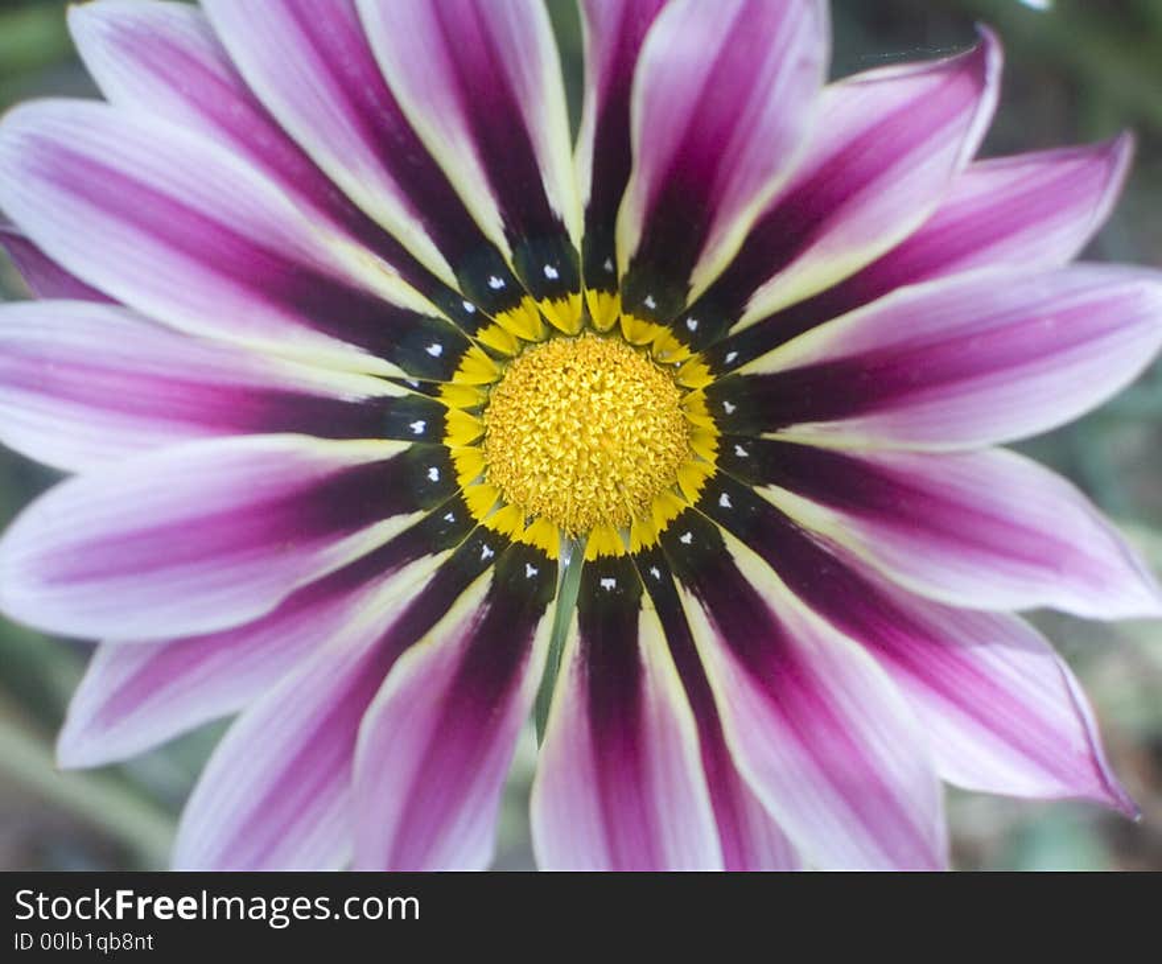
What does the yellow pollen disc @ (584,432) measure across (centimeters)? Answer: 1.4 centimeters.
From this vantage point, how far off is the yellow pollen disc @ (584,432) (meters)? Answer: 0.156 meters.
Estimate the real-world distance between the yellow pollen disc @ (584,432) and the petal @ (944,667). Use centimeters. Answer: 3.3 centimeters.
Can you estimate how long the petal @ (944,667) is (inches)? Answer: 1.4 inches.
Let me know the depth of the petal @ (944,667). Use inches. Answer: 5.6 inches.
